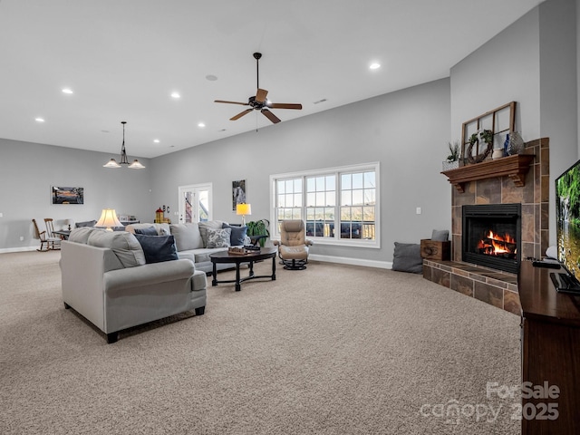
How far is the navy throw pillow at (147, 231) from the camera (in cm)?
411.7
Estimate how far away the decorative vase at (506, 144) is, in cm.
349.0
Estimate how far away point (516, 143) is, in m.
3.391
